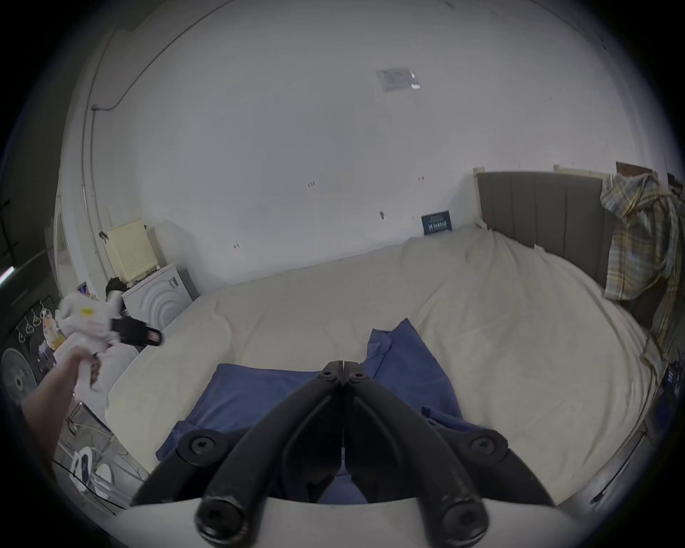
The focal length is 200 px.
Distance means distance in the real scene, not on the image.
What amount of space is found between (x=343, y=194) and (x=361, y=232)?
247 mm

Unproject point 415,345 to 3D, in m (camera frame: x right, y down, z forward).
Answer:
(0.158, 0.154, 0.405)

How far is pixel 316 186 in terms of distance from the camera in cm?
108.9

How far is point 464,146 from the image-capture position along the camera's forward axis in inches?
34.93

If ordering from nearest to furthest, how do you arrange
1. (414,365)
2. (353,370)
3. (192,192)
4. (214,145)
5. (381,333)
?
(353,370)
(414,365)
(381,333)
(214,145)
(192,192)

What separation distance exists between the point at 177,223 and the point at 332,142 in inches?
53.83

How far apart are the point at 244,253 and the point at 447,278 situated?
4.130 feet

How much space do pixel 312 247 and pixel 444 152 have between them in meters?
0.980

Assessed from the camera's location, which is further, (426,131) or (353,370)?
(426,131)

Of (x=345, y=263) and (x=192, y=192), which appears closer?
(x=345, y=263)

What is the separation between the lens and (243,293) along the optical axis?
106.6 centimetres

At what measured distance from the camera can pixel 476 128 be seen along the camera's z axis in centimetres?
82.3

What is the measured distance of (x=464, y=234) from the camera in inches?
35.65

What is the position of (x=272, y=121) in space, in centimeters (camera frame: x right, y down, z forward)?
(-41.7, -91.6, 94.4)

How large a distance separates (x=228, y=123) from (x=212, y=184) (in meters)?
0.440

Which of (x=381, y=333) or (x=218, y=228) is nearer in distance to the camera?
(x=381, y=333)

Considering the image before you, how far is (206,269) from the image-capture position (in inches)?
55.37

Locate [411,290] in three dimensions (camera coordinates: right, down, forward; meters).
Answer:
(0.220, 0.050, 0.617)

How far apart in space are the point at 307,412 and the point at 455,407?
32.2 cm

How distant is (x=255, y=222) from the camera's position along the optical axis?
1212mm

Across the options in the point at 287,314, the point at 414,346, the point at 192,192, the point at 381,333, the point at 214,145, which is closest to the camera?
the point at 414,346

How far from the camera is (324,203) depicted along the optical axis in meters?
1.125

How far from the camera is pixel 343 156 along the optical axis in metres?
1.007
